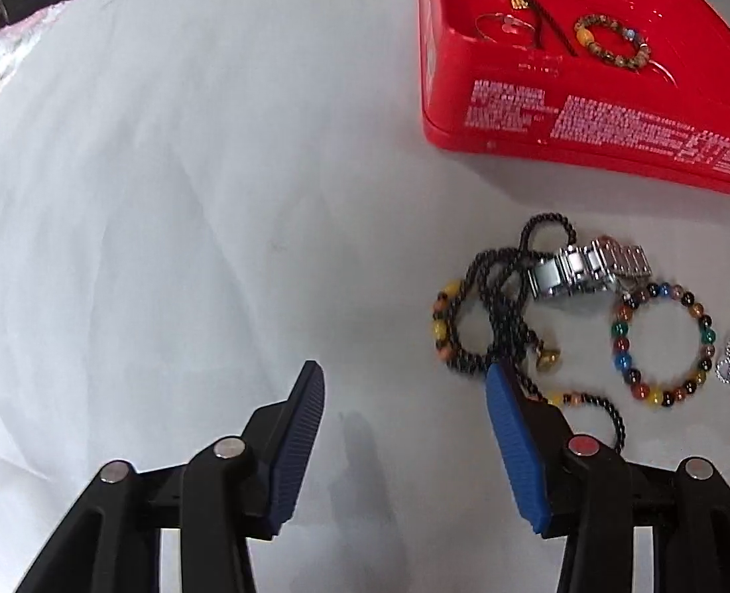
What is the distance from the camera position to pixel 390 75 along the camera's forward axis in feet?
0.692

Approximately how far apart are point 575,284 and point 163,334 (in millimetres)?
174

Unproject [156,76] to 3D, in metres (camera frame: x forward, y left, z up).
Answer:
(0.217, 0.143, 0.141)

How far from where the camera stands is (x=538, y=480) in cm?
6.8

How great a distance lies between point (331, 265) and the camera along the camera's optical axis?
0.168m

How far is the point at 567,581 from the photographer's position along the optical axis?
1.80 inches

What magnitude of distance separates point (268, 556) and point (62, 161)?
0.797 feet

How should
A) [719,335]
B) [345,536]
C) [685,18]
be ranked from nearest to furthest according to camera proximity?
[345,536]
[719,335]
[685,18]

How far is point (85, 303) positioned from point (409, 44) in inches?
9.39

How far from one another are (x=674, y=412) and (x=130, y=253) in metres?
0.263

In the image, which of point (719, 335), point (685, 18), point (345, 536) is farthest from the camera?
point (685, 18)

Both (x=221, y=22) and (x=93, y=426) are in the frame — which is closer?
(x=93, y=426)

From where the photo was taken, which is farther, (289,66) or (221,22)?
(221,22)

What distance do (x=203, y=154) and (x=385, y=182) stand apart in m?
0.096

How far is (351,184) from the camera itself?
18.2 cm

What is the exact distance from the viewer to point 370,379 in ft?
0.495

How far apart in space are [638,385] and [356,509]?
127 mm

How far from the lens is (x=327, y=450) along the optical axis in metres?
0.141

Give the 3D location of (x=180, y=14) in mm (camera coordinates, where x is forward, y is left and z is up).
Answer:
(246, 157, 220)

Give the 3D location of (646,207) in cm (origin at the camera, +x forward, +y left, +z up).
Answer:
(18.0, -15.3, 4.7)

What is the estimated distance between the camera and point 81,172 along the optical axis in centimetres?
18.9

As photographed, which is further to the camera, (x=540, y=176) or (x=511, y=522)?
(x=540, y=176)

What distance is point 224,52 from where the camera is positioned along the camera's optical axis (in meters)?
0.222
